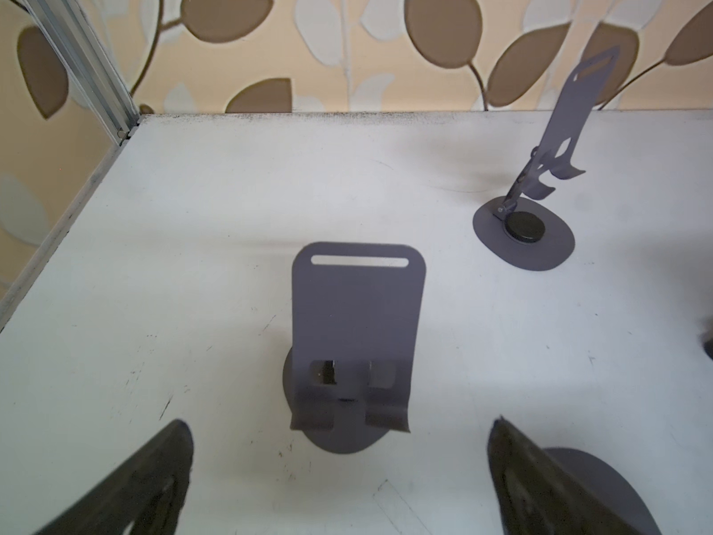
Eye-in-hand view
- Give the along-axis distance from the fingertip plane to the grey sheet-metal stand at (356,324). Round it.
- 5 centimeters
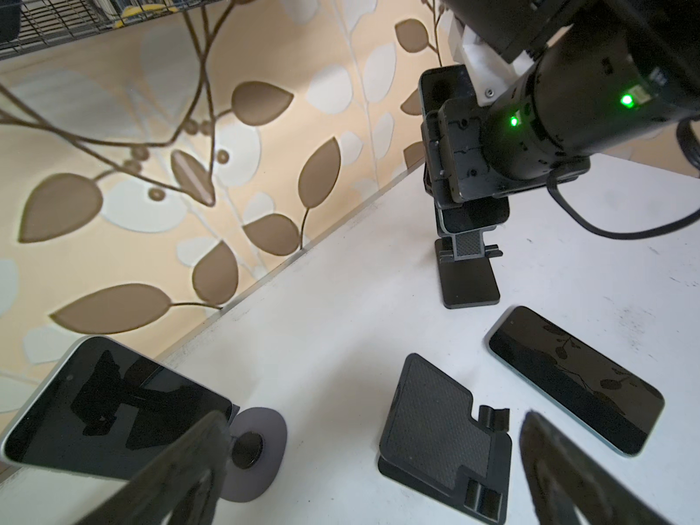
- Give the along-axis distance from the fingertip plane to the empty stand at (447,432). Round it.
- 8 centimeters
